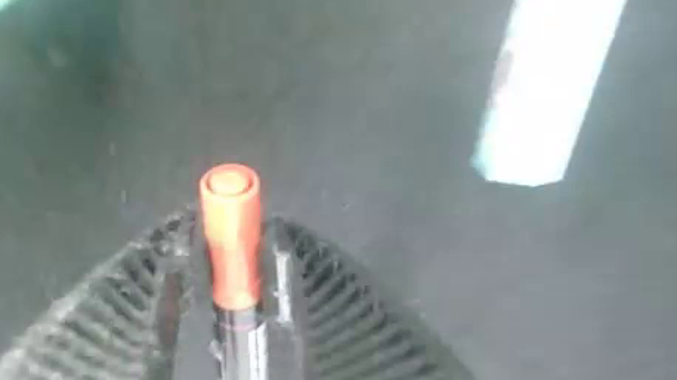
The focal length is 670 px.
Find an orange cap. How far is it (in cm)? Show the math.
Pixel: (229, 188)
Edge pixels: (228, 164), (235, 309)
Size in the image = sqrt((235 - 228)**2 + (309 - 164)**2) = 145 px
Actual size ~ 2.9 cm
Depth = focal length * actual size / size in the image = 670 * 2.9 / 145 = 13.4 cm
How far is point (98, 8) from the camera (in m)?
0.186
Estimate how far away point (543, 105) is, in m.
0.196
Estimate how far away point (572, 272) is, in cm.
21.3
